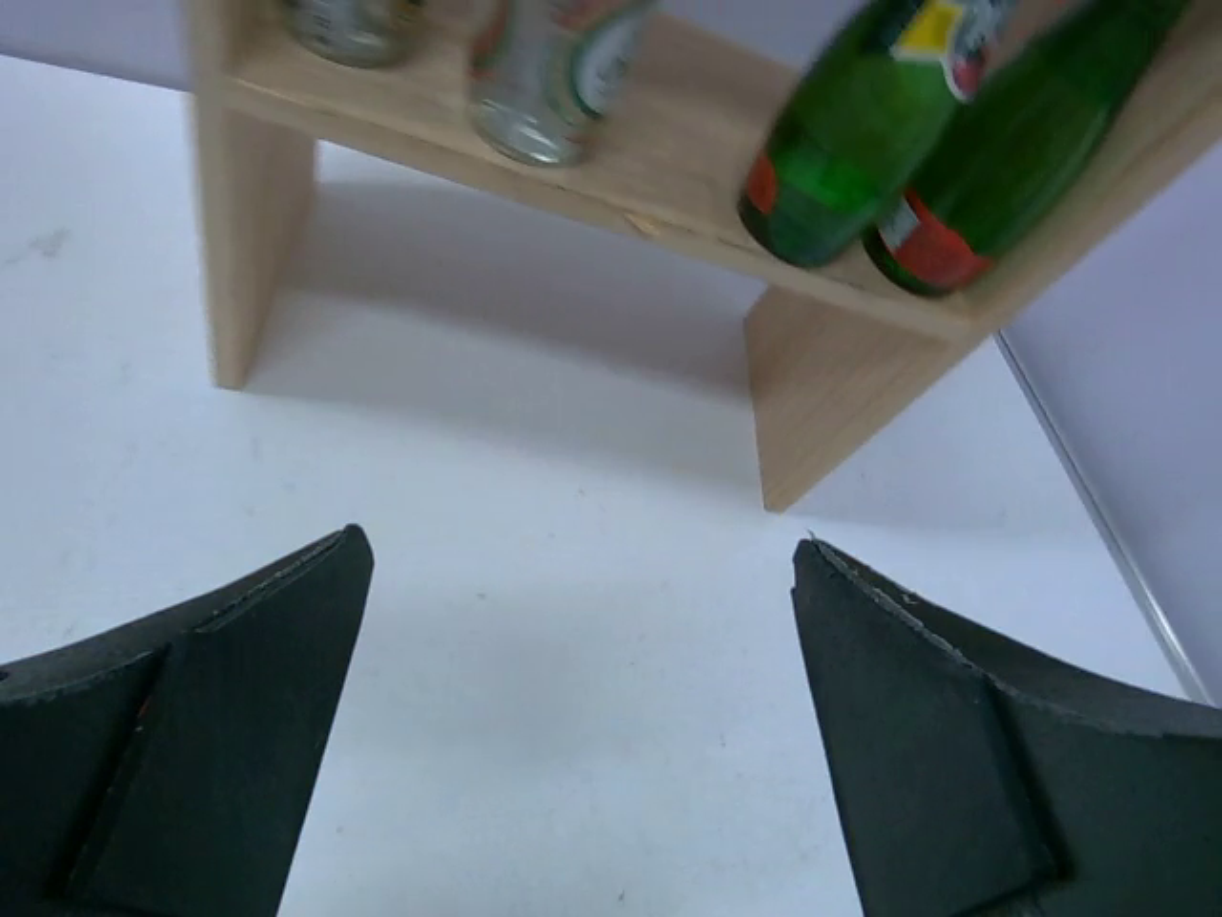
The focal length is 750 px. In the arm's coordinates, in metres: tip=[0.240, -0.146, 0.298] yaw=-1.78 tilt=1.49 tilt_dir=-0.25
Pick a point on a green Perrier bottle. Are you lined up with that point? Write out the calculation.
Green Perrier bottle: at (867, 113)
Where the gripper would land if it went straight down: (375, 798)
Offset right in the picture ≈ 0.114 m
Offset up in the picture ≈ 0.218 m
Picture right, in the arm's axes = (cos(yaw), sin(yaw)) = (cos(-1.78), sin(-1.78)) = (-0.208, -0.978)
Picture up, in the arm's axes = (-sin(yaw), cos(yaw)) = (0.978, -0.208)
Move = offset right * picture right + offset up * picture up = 0.114 * (-0.208, -0.978) + 0.218 * (0.978, -0.208) = (0.189, -0.157) m
Goal = tip + move = (0.240, -0.146) + (0.189, -0.157) = (0.429, -0.303) m
Length of the move = sqrt(0.189^2 + (-0.157)^2) = 0.246 m
Lined up (within 0.02 m)? 0.246 >= 0.02, so no
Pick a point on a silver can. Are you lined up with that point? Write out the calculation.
Silver can: at (548, 58)
Where the gripper would land if it went straight down: (375, 798)
Offset right in the picture ≈ -0.013 m (measured in the arm's xy plane; from this camera angle, the point appears right of the landing spot)
Offset up in the picture ≈ 0.220 m
Picture right, in the arm's axes = (cos(yaw), sin(yaw)) = (cos(-1.78), sin(-1.78)) = (-0.208, -0.978)
Picture up, in the arm's axes = (-sin(yaw), cos(yaw)) = (0.978, -0.208)
Move = offset right * picture right + offset up * picture up = -0.013 * (-0.208, -0.978) + 0.220 * (0.978, -0.208) = (0.218, -0.033) m
Goal = tip + move = (0.240, -0.146) + (0.218, -0.033) = (0.458, -0.179) m
Length of the move = sqrt(0.218^2 + (-0.033)^2) = 0.220 m
Lined up (within 0.02 m)? 0.220 >= 0.02, so no
